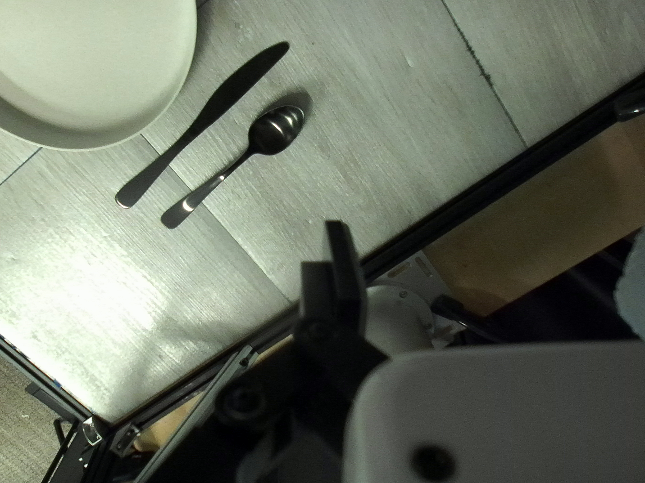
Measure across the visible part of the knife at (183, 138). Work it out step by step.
True span ~ 23.9 cm
Edge pixels: (118, 203), (280, 42)
Span in pixels = sqrt((280 - 118)**2 + (203 - 42)**2) = 228 px
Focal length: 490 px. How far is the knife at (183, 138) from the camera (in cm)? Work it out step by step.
Depth = focal length * true span / span in pixels = 490 * 23.9 / 228 = 51.4 cm
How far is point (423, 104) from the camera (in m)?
0.49
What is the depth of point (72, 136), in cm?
48.5
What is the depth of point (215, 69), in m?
0.47
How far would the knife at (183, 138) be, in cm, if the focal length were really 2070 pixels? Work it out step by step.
Depth = focal length * true span / span in pixels = 2070 * 23.9 / 228 = 217.0 cm
